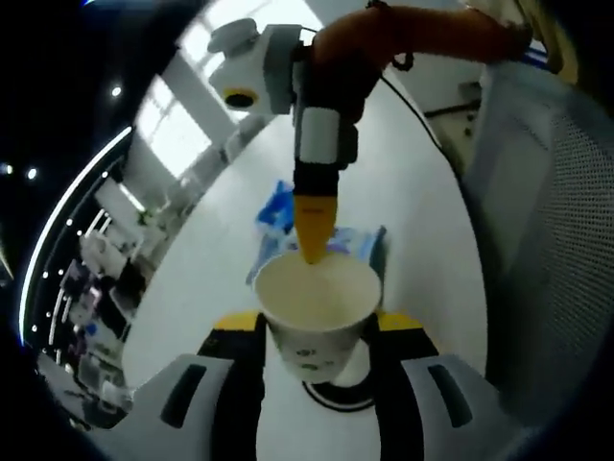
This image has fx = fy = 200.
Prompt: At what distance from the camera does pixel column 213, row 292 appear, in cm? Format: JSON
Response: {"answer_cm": 38.6}

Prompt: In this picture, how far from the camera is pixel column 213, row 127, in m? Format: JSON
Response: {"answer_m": 2.571}

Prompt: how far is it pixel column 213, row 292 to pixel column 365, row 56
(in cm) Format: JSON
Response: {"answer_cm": 46.6}

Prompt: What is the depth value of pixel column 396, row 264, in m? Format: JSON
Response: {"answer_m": 0.227}

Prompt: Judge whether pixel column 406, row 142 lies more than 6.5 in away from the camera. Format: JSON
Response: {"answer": true}

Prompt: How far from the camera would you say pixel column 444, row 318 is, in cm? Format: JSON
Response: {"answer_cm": 15.5}

